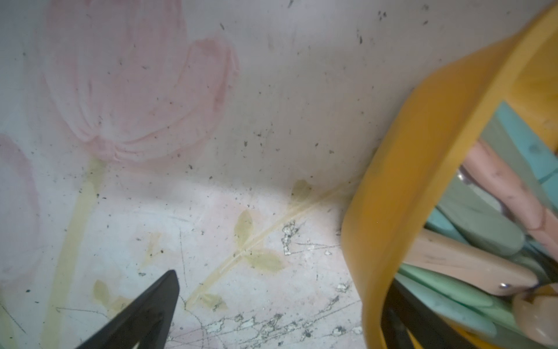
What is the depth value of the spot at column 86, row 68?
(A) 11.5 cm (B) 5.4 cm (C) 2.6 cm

(A)

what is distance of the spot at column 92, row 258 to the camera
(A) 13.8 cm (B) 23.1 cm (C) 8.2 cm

(A)

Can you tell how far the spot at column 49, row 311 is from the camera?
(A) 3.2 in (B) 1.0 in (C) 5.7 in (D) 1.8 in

(C)

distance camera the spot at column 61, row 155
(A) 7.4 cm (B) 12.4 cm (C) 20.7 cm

(B)

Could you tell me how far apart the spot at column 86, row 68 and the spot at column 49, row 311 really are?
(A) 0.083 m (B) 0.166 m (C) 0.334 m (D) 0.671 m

(B)

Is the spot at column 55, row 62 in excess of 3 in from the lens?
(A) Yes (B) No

(A)

